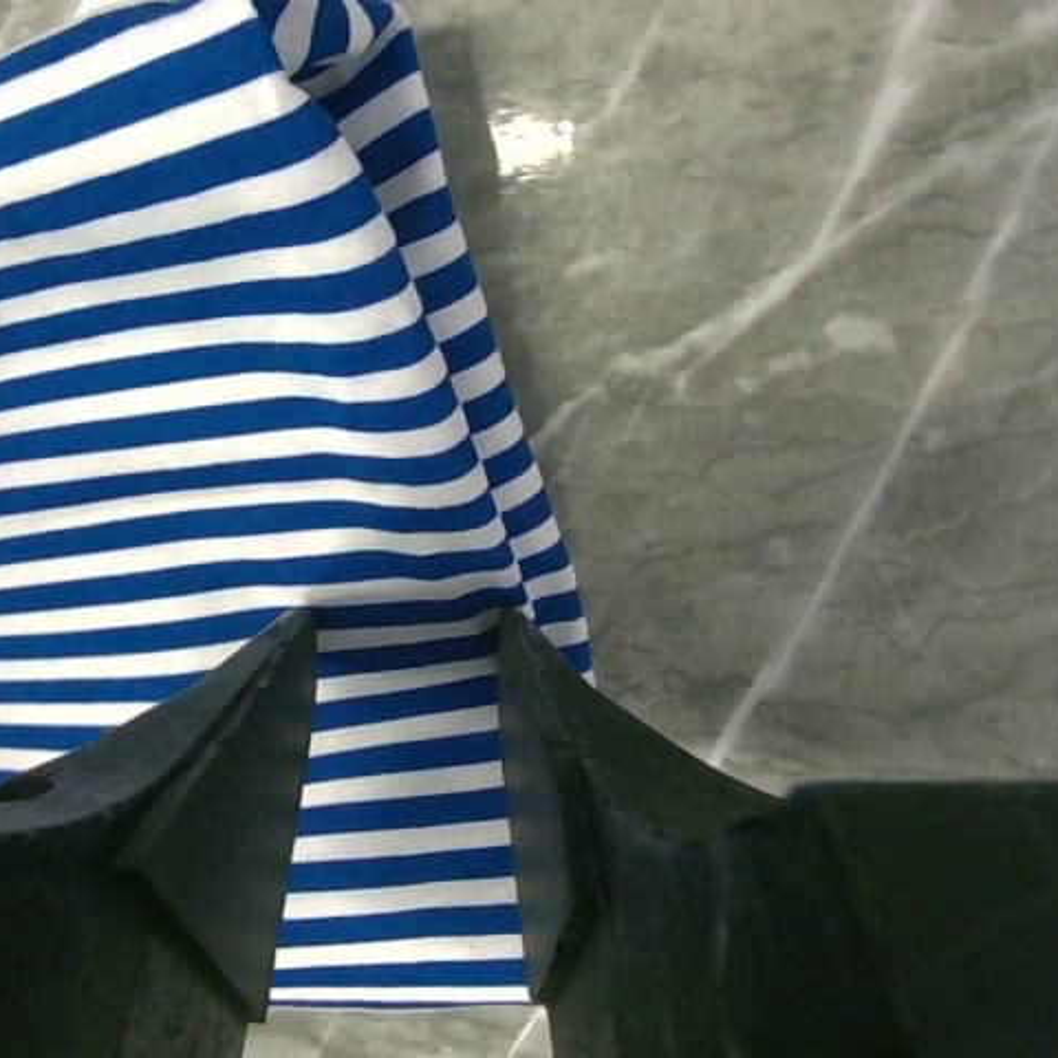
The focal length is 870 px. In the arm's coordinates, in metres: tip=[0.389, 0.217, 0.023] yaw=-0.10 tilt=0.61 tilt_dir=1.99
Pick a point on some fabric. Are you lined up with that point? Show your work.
Fabric: at (104, 358)
Where the gripper would land if lowered vertically: (404, 630)
Gap right in the image ≈ -0.050 m
Gap up in the image ≈ 0.045 m
Image right, in the arm's axes = (cos(yaw), sin(yaw)) = (cos(-0.10), sin(-0.10)) = (0.995, -0.100)
Image up, in the arm's axes = (-sin(yaw), cos(yaw)) = (0.100, 0.995)
Move = gap right · image right + gap up · image up = -0.050 · (0.995, -0.100) + 0.045 · (0.100, 0.995) = (-0.045, 0.050) m
Goal = tip + move = (0.389, 0.217) + (-0.045, 0.050) = (0.344, 0.267) m
Length of the move = √((-0.045)² + 0.050²) = 0.067 m
Lined up (within 0.02 m)? 0.067 ≥ 0.02, so no
